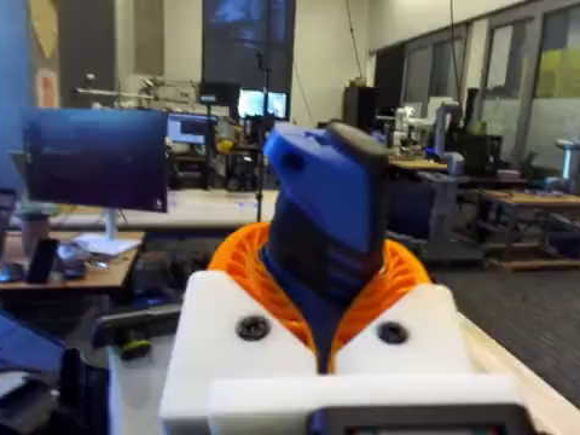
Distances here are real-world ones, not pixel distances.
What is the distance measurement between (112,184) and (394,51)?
20.879ft

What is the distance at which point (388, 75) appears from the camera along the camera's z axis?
22.870 ft

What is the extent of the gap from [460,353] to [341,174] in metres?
0.069

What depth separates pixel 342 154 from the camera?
0.515 feet

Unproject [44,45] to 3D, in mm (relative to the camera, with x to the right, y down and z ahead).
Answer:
(-1824, -1285, 3386)

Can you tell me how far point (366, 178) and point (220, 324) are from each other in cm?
7.0

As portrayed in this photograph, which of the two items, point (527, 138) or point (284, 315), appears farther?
point (527, 138)

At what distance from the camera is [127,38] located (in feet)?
18.198

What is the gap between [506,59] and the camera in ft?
19.616

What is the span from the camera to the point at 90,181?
5.840 feet

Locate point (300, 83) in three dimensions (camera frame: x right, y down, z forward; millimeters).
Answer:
(166, -2103, 6926)

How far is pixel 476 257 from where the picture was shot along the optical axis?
418.6 centimetres

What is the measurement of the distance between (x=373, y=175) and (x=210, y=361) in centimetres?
8.1

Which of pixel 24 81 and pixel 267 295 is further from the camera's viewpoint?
pixel 24 81

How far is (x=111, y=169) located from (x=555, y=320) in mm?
3069

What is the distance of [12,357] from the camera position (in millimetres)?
783

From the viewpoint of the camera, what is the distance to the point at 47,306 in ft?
4.499

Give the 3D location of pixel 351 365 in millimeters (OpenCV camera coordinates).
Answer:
(18, 43, 129)

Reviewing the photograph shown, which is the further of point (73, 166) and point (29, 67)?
point (29, 67)

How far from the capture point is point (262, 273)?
17.0cm

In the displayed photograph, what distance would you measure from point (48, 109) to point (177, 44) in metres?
4.956

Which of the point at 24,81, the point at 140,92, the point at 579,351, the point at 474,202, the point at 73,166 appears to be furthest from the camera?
the point at 140,92

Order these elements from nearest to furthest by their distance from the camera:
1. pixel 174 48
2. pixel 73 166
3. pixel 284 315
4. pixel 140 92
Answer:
1. pixel 284 315
2. pixel 73 166
3. pixel 140 92
4. pixel 174 48
